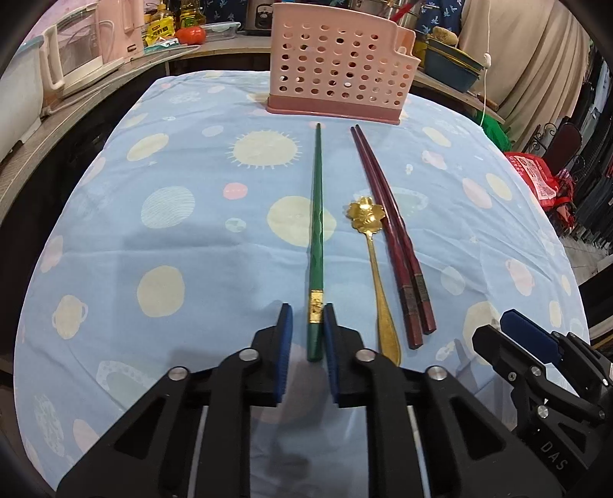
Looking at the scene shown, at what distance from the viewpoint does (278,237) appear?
15.5 centimetres

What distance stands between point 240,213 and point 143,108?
0.310 metres

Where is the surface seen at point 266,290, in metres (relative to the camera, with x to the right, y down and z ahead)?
(-0.023, 0.024, 0.133)

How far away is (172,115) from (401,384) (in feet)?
1.172

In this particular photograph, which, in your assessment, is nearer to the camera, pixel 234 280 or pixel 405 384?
pixel 405 384

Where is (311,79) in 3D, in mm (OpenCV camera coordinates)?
(5, -197, 224)

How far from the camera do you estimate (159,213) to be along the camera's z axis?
154 mm

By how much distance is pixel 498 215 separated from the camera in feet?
0.677

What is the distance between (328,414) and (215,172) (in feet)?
0.634

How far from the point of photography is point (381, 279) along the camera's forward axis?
0.480 feet

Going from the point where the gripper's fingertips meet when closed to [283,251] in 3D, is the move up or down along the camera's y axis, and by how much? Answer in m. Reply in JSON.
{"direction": "up", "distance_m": 0.033}

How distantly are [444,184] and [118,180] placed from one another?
33.7 cm

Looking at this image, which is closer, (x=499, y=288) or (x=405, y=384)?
(x=405, y=384)

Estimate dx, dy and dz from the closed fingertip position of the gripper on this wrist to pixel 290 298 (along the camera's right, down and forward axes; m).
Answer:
(-0.009, -0.006, 0.002)

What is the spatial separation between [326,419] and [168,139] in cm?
28.9

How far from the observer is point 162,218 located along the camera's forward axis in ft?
0.498

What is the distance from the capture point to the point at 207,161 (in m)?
0.192

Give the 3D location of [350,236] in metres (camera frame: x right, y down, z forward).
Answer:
(0.030, -0.009, 0.162)

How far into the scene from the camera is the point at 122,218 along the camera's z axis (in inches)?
5.79

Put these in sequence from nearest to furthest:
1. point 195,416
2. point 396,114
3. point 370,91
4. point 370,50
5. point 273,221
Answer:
point 195,416 → point 273,221 → point 370,50 → point 370,91 → point 396,114

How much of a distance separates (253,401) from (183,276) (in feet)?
0.307

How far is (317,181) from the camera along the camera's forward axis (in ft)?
0.614

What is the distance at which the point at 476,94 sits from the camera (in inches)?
24.26

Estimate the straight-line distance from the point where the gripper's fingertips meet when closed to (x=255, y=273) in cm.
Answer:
3.7

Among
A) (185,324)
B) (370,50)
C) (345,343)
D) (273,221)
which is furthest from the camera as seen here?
(370,50)

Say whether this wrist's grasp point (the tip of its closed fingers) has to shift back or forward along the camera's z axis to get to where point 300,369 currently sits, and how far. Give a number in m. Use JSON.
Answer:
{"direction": "back", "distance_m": 0.020}

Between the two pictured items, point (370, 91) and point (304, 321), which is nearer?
point (304, 321)
